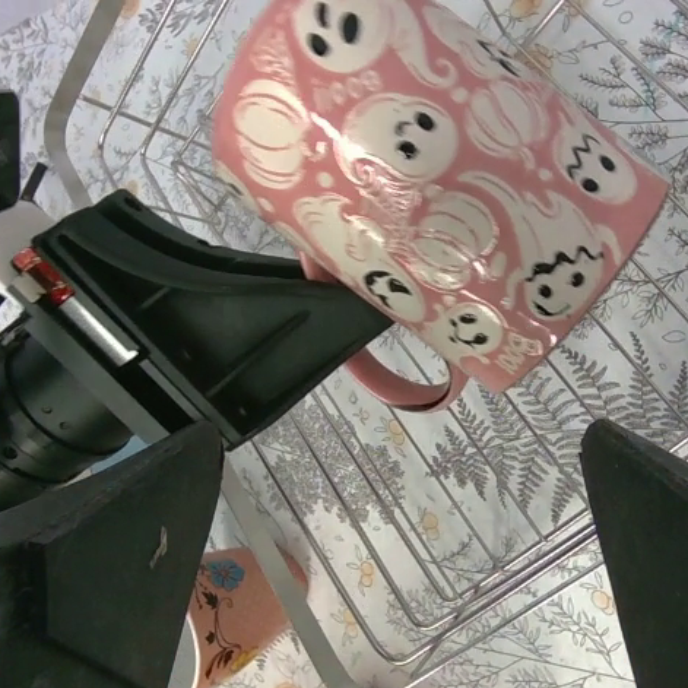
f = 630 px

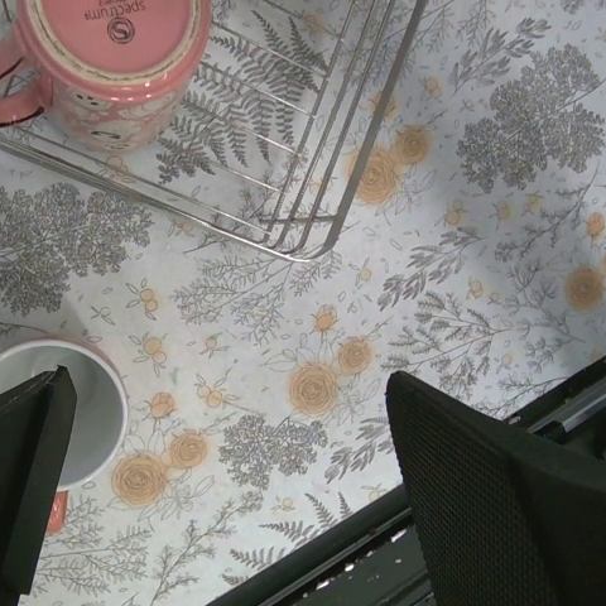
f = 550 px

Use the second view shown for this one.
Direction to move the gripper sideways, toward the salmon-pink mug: left.
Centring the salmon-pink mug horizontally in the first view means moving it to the left.
